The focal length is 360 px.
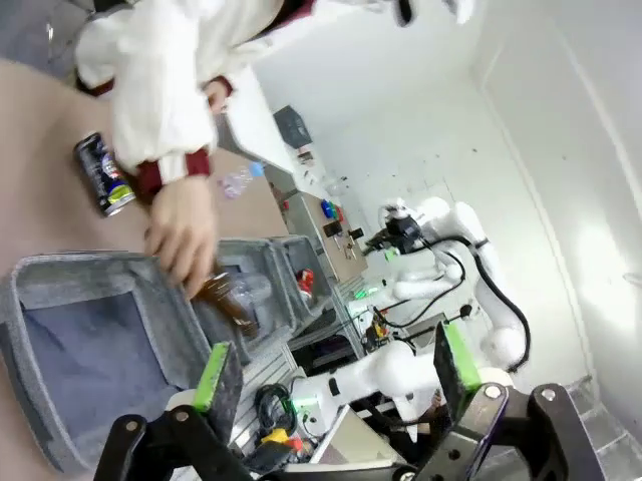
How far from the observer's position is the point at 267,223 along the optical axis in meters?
1.146

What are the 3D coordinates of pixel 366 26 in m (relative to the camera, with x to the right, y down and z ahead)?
(0.307, -1.490, 2.151)

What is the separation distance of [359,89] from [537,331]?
9.822 feet

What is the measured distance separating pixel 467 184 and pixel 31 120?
11.554 feet

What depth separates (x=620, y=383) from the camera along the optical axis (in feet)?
8.253

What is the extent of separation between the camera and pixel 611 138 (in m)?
1.629

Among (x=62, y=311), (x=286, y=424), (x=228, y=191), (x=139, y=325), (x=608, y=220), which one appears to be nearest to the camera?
(x=62, y=311)

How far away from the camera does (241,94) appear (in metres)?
1.470

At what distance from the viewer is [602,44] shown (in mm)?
1271

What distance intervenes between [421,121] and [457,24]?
3.936 ft

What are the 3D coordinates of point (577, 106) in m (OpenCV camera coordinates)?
(1.660, -0.904, 1.826)

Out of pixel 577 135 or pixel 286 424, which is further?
pixel 577 135

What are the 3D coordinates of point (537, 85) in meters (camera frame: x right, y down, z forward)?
(1.583, -1.177, 2.162)

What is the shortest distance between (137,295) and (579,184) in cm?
290.3

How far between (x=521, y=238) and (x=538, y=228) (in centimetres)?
21.0

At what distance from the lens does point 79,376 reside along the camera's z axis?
35.2cm

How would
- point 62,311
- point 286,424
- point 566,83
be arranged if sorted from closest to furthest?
1. point 62,311
2. point 286,424
3. point 566,83

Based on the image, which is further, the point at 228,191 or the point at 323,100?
the point at 323,100

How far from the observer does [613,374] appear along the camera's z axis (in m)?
2.654

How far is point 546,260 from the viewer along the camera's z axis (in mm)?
3191

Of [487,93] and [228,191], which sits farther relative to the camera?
[487,93]

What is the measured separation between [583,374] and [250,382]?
13.057ft

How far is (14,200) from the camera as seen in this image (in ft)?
1.134
